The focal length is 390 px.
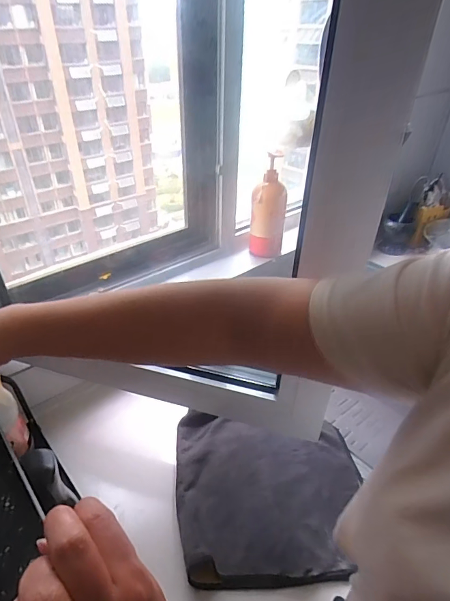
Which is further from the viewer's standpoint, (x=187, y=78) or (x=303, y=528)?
(x=187, y=78)

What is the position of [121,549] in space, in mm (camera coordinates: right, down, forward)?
(-55, 131, 191)

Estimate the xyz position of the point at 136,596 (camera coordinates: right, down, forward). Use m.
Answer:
(-0.045, 0.149, 0.179)

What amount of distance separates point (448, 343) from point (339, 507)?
471mm

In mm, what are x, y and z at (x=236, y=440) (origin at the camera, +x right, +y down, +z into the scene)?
(20, 259, 696)

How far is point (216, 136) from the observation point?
0.898 metres

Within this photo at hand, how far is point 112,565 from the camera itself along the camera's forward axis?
7.17 inches

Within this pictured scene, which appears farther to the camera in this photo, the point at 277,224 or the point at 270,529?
the point at 277,224

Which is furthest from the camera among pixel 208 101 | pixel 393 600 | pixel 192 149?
pixel 192 149

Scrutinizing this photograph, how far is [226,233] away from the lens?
1074mm

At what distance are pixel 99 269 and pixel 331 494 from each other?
668 millimetres

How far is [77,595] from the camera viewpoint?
163mm

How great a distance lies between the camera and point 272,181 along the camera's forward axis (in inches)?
38.38

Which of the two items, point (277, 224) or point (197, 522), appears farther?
point (277, 224)

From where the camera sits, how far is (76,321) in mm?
349

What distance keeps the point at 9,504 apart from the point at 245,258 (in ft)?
2.853

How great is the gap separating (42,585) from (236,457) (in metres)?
0.543

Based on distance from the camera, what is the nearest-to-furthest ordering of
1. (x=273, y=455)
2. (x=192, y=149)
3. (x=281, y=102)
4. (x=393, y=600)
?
(x=393, y=600), (x=273, y=455), (x=192, y=149), (x=281, y=102)

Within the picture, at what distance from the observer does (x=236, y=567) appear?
515 mm

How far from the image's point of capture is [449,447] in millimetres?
228

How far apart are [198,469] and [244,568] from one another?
0.169m

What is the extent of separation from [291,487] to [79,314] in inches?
18.76

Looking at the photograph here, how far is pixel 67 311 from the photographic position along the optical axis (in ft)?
1.146
